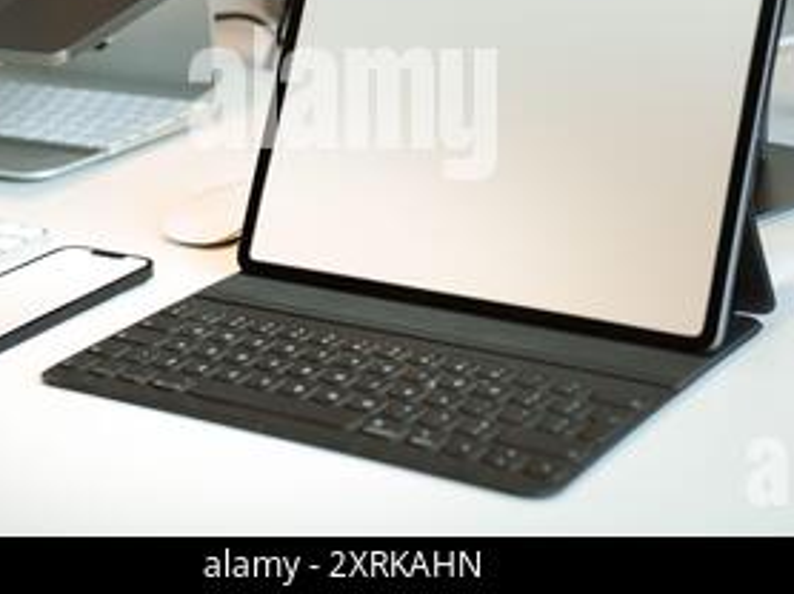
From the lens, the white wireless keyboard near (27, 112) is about 58 inches away.
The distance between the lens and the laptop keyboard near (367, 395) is 43 inches.
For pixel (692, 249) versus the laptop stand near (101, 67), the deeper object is the laptop stand near (101, 67).
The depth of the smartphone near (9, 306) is 46 inches.
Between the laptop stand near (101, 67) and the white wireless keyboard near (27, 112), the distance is 5 inches.
